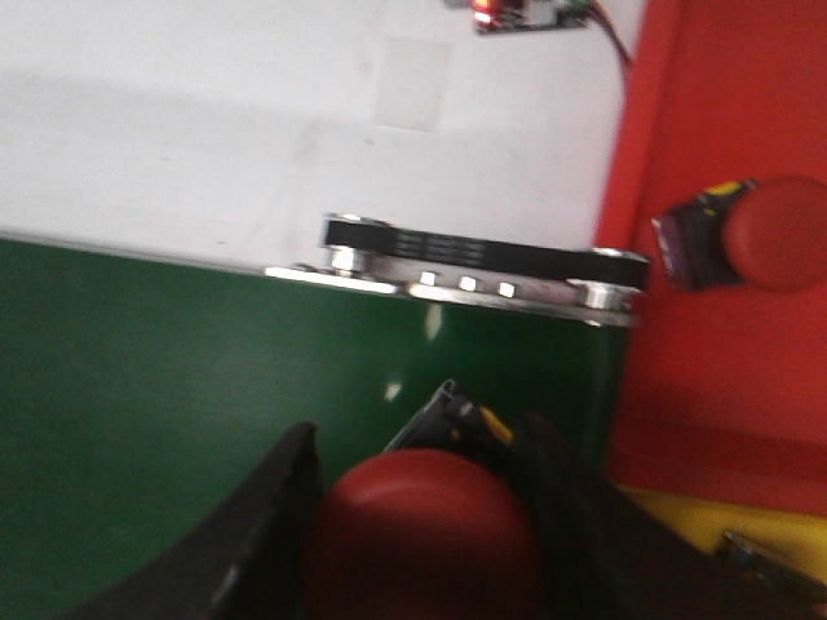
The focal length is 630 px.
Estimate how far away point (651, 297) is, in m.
0.28
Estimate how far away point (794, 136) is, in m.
0.28
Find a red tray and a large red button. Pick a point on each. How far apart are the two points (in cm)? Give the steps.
Red tray: at (721, 416), depth ≈ 27.4 cm
Large red button: at (777, 225), depth ≈ 20.5 cm
Difference in the image plane ≈ 7.6 cm
Depth difference = 27.4 - 20.5 = 6.9 cm
Straight-line distance = √(difference in the image plane² + depth difference²) = √(7.6² + 6.9²) = 10.3 cm
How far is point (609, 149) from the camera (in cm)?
28.4
